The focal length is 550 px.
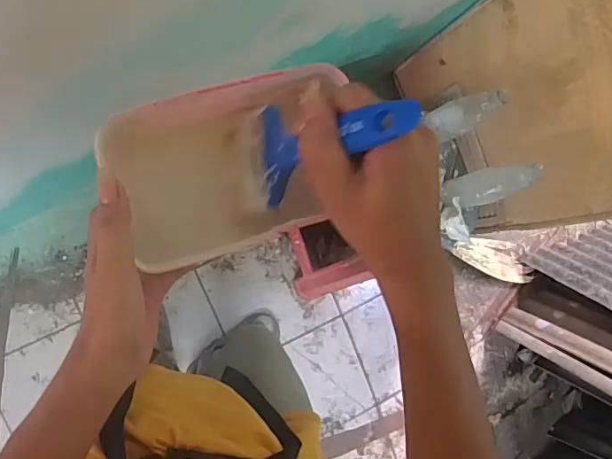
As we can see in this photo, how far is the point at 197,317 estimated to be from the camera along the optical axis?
131.1 centimetres

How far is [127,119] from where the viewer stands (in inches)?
13.29

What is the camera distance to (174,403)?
0.473 meters

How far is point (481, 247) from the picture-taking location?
157.8 centimetres

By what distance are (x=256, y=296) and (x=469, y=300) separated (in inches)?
25.35

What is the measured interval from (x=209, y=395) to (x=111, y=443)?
0.132m

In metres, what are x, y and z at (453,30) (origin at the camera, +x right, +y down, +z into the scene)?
(0.365, -0.464, 1.201)

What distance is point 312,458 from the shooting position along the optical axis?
0.491 meters

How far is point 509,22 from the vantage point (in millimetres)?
1027

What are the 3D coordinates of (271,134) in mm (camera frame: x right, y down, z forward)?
(-22, -65, 370)

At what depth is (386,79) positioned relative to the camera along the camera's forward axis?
5.166 ft

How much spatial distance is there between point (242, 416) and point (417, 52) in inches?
46.44

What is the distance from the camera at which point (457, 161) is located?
107.7cm

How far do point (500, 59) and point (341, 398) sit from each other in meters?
0.920

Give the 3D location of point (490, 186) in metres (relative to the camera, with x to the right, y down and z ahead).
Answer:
(0.316, -0.076, 0.888)

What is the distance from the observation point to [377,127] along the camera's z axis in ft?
0.948
